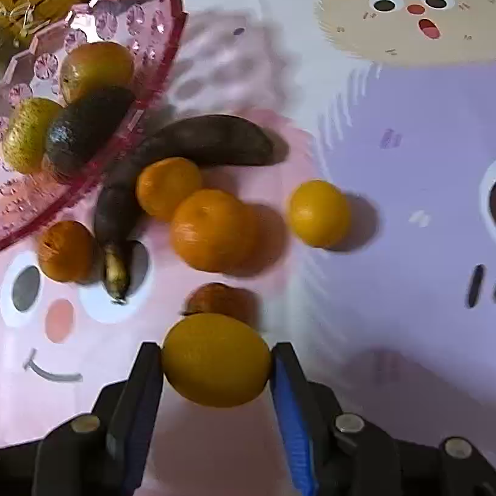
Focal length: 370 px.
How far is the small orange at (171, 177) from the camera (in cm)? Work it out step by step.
Actual size: about 3.9 cm
Edge pixels: (143, 209), (188, 160)
Size in the image = sqrt((188 - 143)^2 + (209 - 160)^2) = 67 px
Distance = focal length * actual size / size in the image = 370 * 3.9 / 67 = 21.5 cm
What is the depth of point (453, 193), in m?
0.169
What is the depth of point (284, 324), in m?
0.190
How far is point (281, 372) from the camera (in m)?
0.107
